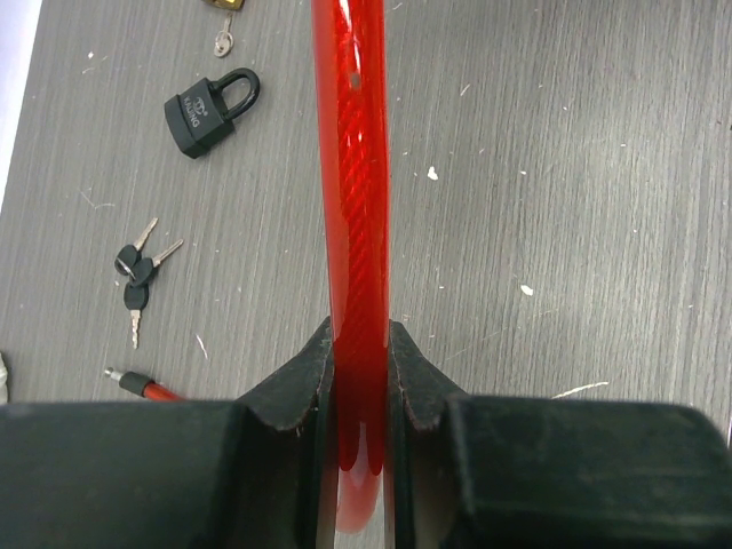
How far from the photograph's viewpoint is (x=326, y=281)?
0.35 metres

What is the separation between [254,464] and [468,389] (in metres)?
0.27

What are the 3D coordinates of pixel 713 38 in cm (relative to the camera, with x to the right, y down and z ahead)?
(21.0, -14.5, 26.9)

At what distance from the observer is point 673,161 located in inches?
10.63

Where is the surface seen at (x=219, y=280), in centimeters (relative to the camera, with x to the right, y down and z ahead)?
(-12.8, 0.3, 38.8)

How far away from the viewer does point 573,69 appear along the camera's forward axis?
297 mm

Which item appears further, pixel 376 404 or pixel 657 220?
pixel 657 220

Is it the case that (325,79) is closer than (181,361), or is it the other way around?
(325,79)

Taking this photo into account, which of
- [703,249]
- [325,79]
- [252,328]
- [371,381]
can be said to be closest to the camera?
[325,79]

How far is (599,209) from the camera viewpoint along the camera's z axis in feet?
0.93

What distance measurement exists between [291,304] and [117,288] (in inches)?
7.79

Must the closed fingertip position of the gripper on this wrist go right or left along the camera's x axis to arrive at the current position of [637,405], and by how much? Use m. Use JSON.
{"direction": "right", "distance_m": 0.024}

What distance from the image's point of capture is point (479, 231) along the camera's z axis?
30.9 centimetres

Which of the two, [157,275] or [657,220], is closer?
[657,220]

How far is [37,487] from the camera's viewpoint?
0.03 m

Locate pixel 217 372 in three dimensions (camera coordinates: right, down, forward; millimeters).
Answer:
(-126, 81, 378)

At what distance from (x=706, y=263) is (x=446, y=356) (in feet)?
0.54

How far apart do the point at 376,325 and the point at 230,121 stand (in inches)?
13.91

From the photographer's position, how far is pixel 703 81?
26.8 centimetres

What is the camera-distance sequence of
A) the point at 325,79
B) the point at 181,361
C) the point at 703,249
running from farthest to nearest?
1. the point at 181,361
2. the point at 703,249
3. the point at 325,79

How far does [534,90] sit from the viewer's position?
30.5 centimetres

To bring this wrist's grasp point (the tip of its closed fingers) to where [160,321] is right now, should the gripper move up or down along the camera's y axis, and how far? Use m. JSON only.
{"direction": "down", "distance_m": 0.024}

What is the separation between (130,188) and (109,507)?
476 mm

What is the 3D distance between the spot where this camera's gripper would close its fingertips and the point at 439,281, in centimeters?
17.5

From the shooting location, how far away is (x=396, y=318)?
0.33m

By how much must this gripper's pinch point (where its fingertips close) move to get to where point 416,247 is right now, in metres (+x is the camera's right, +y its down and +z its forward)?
(0.039, -0.038, 0.175)

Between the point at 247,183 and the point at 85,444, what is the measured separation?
14.82 inches
